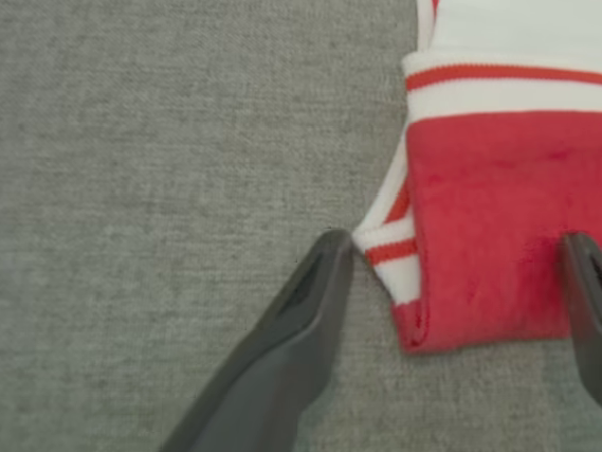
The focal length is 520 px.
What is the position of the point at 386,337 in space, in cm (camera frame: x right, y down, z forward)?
(1.6, 2.1, 9.7)

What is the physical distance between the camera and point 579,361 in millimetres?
79

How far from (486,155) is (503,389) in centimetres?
4.7

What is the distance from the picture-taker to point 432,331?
0.298 ft

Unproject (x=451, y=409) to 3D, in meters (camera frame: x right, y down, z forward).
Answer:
(0.027, 0.033, 0.090)

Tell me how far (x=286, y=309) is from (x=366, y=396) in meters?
0.023

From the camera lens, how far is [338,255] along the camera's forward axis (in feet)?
0.309

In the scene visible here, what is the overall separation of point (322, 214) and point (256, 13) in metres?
0.060

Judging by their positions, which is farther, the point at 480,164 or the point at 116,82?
the point at 116,82

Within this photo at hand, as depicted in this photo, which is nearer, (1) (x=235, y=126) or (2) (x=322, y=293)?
(2) (x=322, y=293)

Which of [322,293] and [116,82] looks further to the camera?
[116,82]

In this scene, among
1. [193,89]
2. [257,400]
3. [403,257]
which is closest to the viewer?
[257,400]

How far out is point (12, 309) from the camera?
0.105m

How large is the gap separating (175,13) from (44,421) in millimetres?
94

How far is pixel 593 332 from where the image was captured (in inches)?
2.87

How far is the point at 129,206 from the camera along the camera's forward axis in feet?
0.367

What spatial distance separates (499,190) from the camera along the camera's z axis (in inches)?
4.00

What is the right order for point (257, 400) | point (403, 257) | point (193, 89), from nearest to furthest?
point (257, 400) → point (403, 257) → point (193, 89)

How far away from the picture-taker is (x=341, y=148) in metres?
0.115

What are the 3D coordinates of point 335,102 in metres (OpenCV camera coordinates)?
(0.008, -0.029, 0.121)

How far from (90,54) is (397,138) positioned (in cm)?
7.2

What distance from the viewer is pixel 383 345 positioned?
0.096 metres
